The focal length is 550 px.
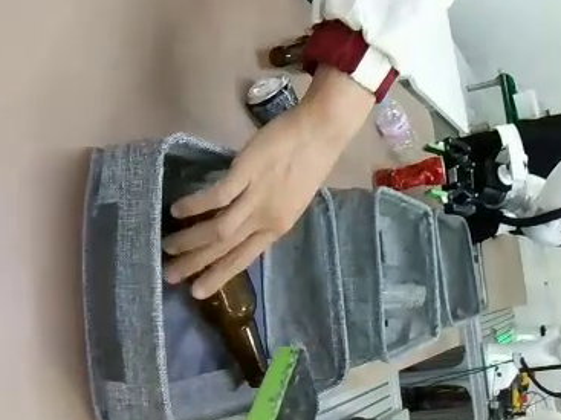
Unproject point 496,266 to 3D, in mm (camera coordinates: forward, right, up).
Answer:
(2324, 952, -256)

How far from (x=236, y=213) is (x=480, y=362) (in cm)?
186.0

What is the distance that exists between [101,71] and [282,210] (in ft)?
0.655

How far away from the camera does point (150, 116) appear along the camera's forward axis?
50.6 centimetres

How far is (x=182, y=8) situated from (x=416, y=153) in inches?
29.83

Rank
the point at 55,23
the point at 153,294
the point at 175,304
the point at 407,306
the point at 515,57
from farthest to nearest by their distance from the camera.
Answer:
the point at 515,57, the point at 407,306, the point at 175,304, the point at 55,23, the point at 153,294

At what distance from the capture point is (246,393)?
1.759 feet

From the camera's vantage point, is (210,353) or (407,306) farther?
(407,306)

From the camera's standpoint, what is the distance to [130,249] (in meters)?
0.393

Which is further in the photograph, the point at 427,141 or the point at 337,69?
the point at 427,141

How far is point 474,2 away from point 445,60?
1.458m

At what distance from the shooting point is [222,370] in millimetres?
522

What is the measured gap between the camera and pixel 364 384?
80.6 centimetres

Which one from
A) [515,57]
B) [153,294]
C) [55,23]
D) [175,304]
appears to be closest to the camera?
[153,294]

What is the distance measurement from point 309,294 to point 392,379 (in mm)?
707

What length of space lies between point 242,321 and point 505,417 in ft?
6.568

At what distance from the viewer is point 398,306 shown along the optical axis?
81.0 cm

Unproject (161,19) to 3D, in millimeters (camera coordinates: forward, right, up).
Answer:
(535, -126, 192)

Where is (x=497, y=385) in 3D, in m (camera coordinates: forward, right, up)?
(2.001, 0.843, -0.707)

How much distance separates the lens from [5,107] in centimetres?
37.2

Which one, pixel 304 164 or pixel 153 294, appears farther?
pixel 304 164

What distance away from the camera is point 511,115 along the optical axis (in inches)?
83.19

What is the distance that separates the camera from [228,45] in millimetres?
632
